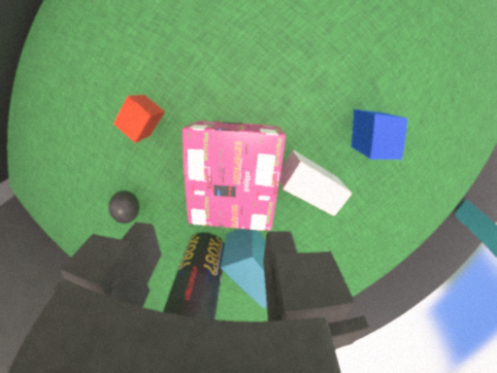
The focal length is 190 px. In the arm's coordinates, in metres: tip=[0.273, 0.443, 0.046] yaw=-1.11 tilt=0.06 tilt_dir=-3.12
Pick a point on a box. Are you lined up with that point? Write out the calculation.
Box: pixel (232, 173)
Where the gripper would land: (227, 181)
Error right in the picture: about 0.005 m
Error up in the picture: about 0.008 m
Picture right, in the arm's axes = (cos(yaw), sin(yaw)) = (cos(-1.11), sin(-1.11)) = (0.445, -0.896)
Picture up, in the arm's axes = (-sin(yaw), cos(yaw)) = (0.896, 0.445)
Move = error right * picture right + error up * picture up = 0.005 * (0.445, -0.896) + 0.008 * (0.896, 0.445) = (0.009, -0.001) m
Target = tip + move = (0.273, 0.443) + (0.009, -0.001) = (0.282, 0.442) m
Length of the move = sqrt(0.009^2 + (-0.001)^2) = 0.009 m
Lined up (within 0.02 m)? 0.009 < 0.02, so yes
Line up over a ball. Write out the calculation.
Ball: pixel (123, 207)
Where the gripper would land: (227, 181)
Error right in the picture: about -0.126 m
Error up in the picture: about -0.045 m
Picture right, in the arm's axes = (cos(yaw), sin(yaw)) = (cos(-1.11), sin(-1.11)) = (0.445, -0.896)
Picture up, in the arm's axes = (-sin(yaw), cos(yaw)) = (0.896, 0.445)
Move = error right * picture right + error up * picture up = -0.126 * (0.445, -0.896) + (-0.045) * (0.896, 0.445) = (-0.096, 0.093) m
Target = tip + move = (0.273, 0.443) + (-0.096, 0.093) = (0.177, 0.536) m
Length of the move = sqrt((-0.096)^2 + 0.093^2) = 0.134 m
Already lined up (within 0.02 m)? 0.134 >= 0.02, so no
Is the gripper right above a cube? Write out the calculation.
Cube: pixel (138, 117)
Where the gripper would land: (227, 181)
Error right in the picture: about -0.086 m
Error up in the picture: about 0.055 m
Picture right, in the arm's axes = (cos(yaw), sin(yaw)) = (cos(-1.11), sin(-1.11)) = (0.445, -0.896)
Picture up, in the arm's axes = (-sin(yaw), cos(yaw)) = (0.896, 0.445)
Move = error right * picture right + error up * picture up = -0.086 * (0.445, -0.896) + 0.055 * (0.896, 0.445) = (0.011, 0.102) m
Target = tip + move = (0.273, 0.443) + (0.011, 0.102) = (0.284, 0.545) m
Length of the move = sqrt(0.011^2 + 0.102^2) = 0.103 m
Lined up (within 0.02 m)? 0.103 >= 0.02, so no
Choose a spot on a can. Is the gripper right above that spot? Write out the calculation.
Can: pixel (197, 278)
Where the gripper would land: (227, 181)
Error right in the picture: about -0.028 m
Error up in the picture: about -0.094 m
Picture right, in the arm's axes = (cos(yaw), sin(yaw)) = (cos(-1.11), sin(-1.11)) = (0.445, -0.896)
Picture up, in the arm's axes = (-sin(yaw), cos(yaw)) = (0.896, 0.445)
Move = error right * picture right + error up * picture up = -0.028 * (0.445, -0.896) + (-0.094) * (0.896, 0.445) = (-0.097, -0.017) m
Target = tip + move = (0.273, 0.443) + (-0.097, -0.017) = (0.176, 0.426) m
Length of the move = sqrt((-0.097)^2 + (-0.017)^2) = 0.098 m
Lined up (within 0.02 m)? 0.098 >= 0.02, so no
